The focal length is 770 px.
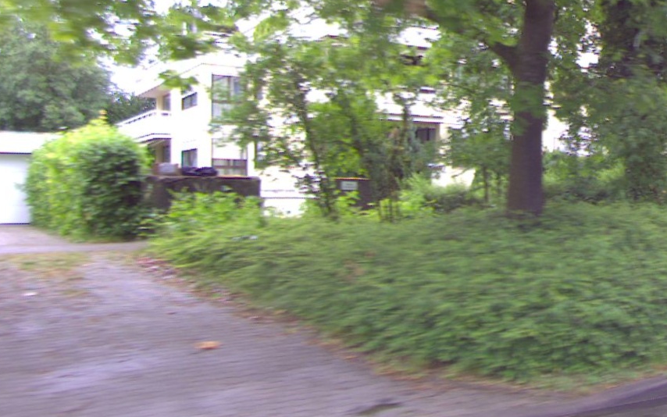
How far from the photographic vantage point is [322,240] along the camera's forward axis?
32.9 ft

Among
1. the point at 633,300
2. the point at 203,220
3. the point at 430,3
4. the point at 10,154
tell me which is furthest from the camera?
the point at 10,154

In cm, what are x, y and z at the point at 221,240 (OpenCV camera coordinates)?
(-159, 44, 1199)

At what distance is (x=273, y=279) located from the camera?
9.86 m

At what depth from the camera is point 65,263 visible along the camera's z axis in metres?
12.7

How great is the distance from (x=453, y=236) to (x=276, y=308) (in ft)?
7.34

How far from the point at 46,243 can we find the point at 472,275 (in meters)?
10.5

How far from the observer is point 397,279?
782 cm

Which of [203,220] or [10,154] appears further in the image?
[10,154]

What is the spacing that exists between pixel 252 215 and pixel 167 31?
3.19 metres

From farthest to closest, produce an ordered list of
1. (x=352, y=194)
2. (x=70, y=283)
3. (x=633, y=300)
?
(x=352, y=194) > (x=70, y=283) > (x=633, y=300)

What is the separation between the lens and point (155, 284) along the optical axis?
35.9ft

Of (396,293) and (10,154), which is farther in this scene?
(10,154)

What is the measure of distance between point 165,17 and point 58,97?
39300 mm

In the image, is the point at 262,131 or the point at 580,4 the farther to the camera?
the point at 262,131

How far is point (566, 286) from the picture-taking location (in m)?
6.75

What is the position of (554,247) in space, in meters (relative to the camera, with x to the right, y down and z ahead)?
(2.29, 0.39, 7.73)

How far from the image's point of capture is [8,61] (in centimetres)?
4832

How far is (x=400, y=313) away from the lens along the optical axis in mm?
7319

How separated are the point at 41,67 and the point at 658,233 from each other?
152 feet

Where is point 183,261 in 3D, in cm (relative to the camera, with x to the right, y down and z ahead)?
(-221, 77, 1252)

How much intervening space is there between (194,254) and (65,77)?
38.9 metres

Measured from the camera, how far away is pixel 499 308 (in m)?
6.88
